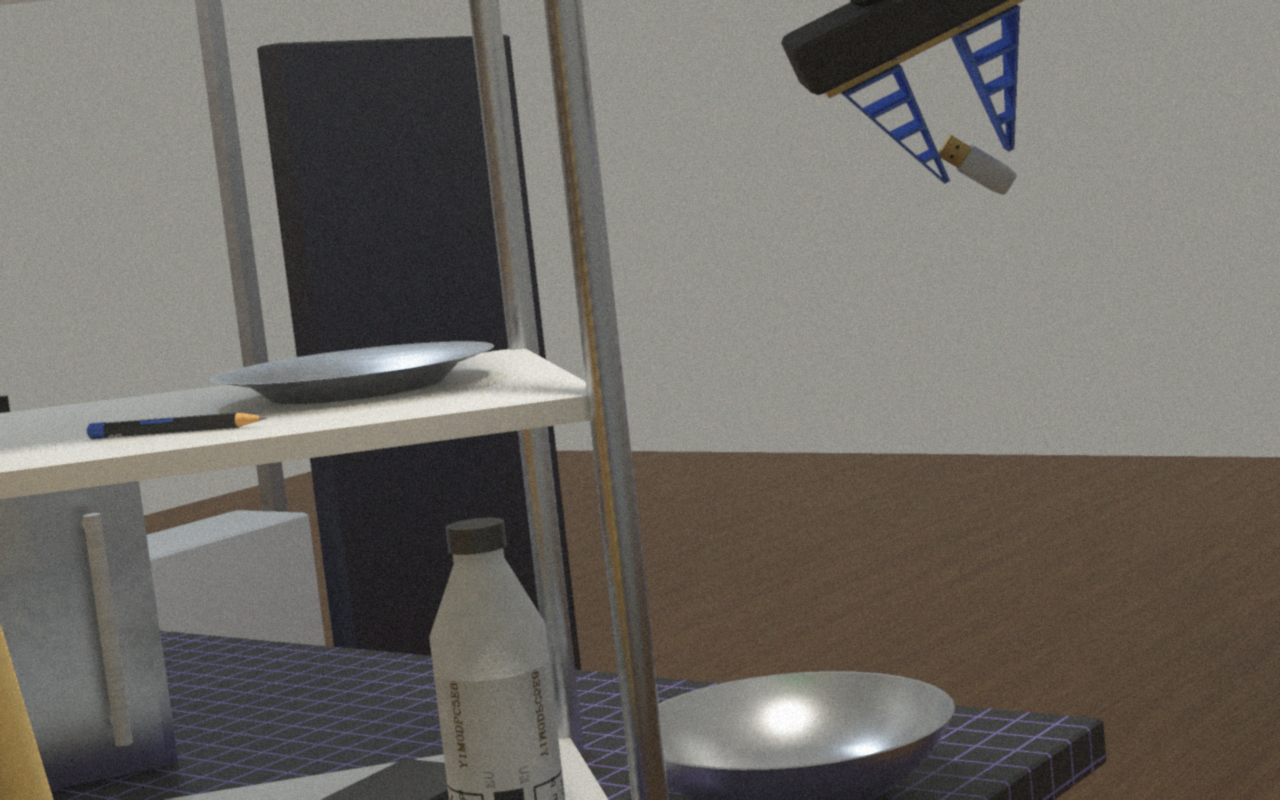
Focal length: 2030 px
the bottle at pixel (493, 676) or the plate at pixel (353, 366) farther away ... plate
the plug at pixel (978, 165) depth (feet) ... 3.2
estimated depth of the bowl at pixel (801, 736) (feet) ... 4.1
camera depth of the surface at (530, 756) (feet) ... 3.4
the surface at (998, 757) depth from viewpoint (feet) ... 4.0
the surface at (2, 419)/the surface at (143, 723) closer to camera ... surface at (2, 419)
